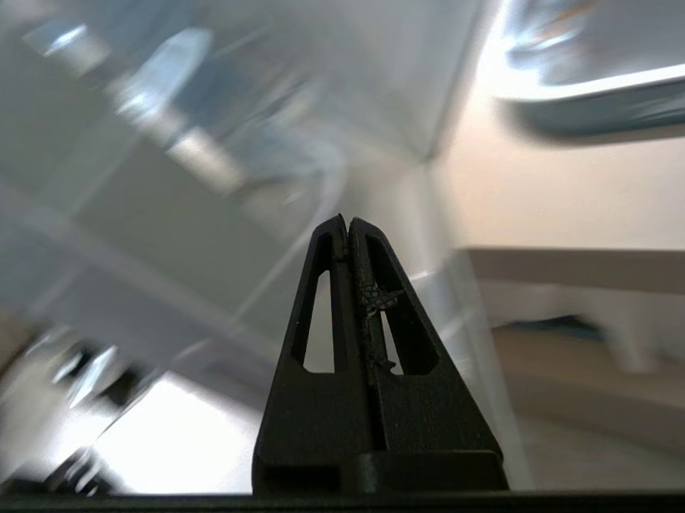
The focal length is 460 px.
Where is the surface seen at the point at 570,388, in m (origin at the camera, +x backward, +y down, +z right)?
(-0.832, 0.230, 0.395)

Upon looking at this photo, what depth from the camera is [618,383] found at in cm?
79.1

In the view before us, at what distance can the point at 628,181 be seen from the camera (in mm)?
425

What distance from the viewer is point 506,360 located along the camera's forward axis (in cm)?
92.0

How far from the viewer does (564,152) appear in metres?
0.479

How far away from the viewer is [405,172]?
0.567m

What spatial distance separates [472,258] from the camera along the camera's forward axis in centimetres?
48.8

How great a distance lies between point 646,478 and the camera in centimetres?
93.4

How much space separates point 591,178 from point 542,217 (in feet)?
0.179

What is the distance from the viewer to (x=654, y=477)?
929 millimetres

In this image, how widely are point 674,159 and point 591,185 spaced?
0.206 feet

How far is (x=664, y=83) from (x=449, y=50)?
0.277 meters

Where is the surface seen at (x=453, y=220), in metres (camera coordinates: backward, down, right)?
(-0.524, -0.040, 0.122)

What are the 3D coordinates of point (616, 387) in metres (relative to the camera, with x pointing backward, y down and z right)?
(-0.790, 0.215, 0.448)

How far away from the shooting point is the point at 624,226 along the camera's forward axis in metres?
0.407
